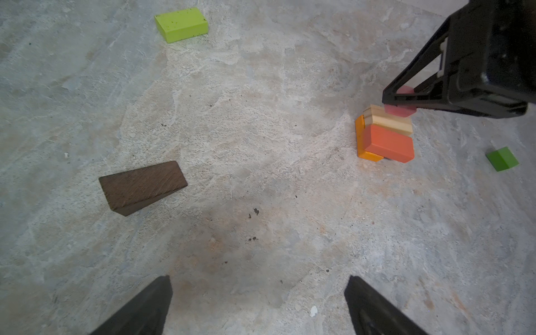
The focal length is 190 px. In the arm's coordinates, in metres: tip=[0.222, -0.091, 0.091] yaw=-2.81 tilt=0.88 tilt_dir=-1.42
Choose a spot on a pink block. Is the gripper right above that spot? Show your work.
Pink block: pixel (398, 110)
Spot straight below the gripper: (236, 276)
Gap right in the image ≈ 0.176 m
Gap up in the image ≈ 0.161 m
Image right, in the arm's axes = (cos(yaw), sin(yaw)) = (cos(-2.81), sin(-2.81)) = (-0.946, -0.326)
Image up, in the arm's axes = (-sin(yaw), cos(yaw)) = (0.326, -0.946)
Move = gap right × image right + gap up × image up = 0.176 × (-0.946, -0.326) + 0.161 × (0.326, -0.946) = (-0.114, -0.210) m
Goal = tip + move = (0.222, -0.091) + (-0.114, -0.210) = (0.108, -0.301) m
Length of the move = √((-0.114)² + (-0.210)²) = 0.239 m
Lined up (within 0.02 m)? 0.239 ≥ 0.02, so no
